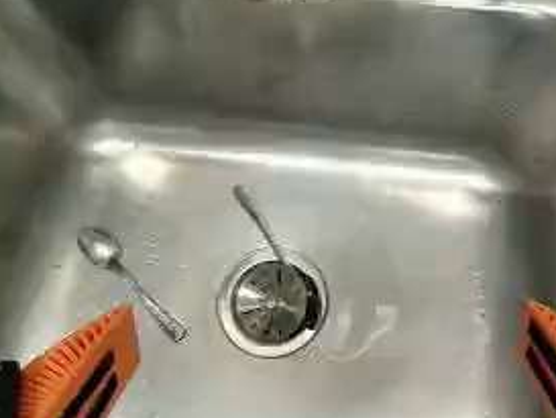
The range from the camera to the drain at <273, 306> is 505 mm.
From the viewpoint of this photo, the surface at <1, 235> is 479 mm away.
Measured from the camera, the surface at <438, 272> sits behind the surface at <548, 147> by 72 mm.
Between the surface at <141, 176> and the surface at <530, 219>, the one more in the foreground is the surface at <530, 219>.
From the surface at <141, 176> to the surface at <548, 147> it is 422 mm.
